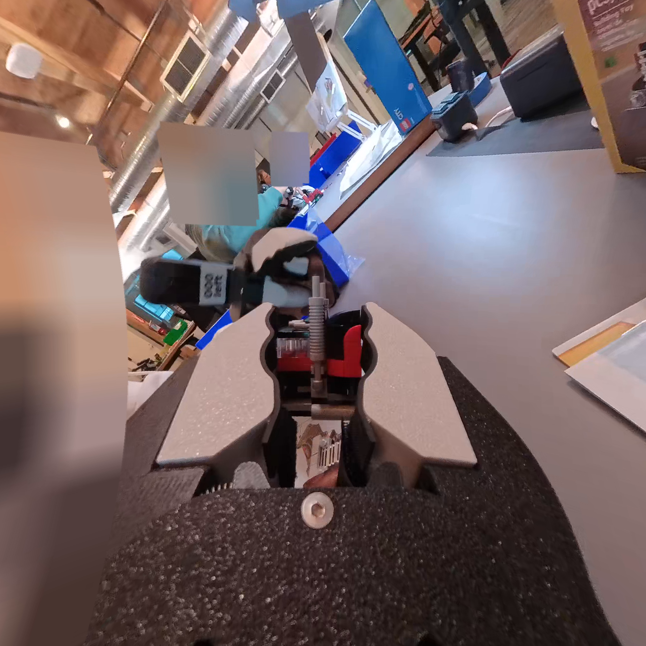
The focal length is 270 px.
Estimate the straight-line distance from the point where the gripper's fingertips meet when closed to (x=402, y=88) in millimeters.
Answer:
674

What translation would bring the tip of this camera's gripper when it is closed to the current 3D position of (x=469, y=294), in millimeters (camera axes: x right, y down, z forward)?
(121, -15, 75)

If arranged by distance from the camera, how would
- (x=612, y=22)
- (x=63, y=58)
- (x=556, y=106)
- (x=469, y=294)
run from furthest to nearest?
1. (x=63, y=58)
2. (x=556, y=106)
3. (x=469, y=294)
4. (x=612, y=22)

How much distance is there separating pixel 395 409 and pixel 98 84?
4780 millimetres

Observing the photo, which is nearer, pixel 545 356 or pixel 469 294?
pixel 545 356

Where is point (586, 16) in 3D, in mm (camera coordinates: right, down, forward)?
(135, -157, 139)

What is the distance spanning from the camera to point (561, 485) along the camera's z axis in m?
0.11

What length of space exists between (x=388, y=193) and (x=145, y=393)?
557 mm

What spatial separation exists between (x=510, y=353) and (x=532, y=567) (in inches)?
5.67

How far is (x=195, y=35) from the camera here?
3357 mm

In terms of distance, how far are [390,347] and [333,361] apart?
0.106ft

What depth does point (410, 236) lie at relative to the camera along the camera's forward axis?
1.191ft

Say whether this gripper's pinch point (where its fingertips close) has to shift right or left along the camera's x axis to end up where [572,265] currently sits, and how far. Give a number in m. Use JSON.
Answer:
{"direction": "right", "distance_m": 0.160}

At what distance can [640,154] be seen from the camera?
16.8 centimetres

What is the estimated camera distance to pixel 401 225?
0.41m

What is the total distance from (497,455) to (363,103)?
6.04m

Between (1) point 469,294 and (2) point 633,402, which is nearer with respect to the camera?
(2) point 633,402

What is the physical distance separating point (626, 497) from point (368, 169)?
74.3cm

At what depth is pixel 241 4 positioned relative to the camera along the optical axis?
24.28 inches

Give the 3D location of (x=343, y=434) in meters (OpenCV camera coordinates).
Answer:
(0.009, 0.051, 0.122)

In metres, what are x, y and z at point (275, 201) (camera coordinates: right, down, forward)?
(-0.213, -0.549, 1.219)

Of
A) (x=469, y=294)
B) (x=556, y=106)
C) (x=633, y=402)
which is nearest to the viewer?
(x=633, y=402)

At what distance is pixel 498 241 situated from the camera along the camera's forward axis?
9.29 inches

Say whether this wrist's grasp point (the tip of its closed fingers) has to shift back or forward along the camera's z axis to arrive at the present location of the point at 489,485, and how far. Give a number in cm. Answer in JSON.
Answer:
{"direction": "back", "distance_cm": 8.7}

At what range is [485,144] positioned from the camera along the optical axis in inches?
14.73

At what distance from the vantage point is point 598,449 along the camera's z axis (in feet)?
0.37
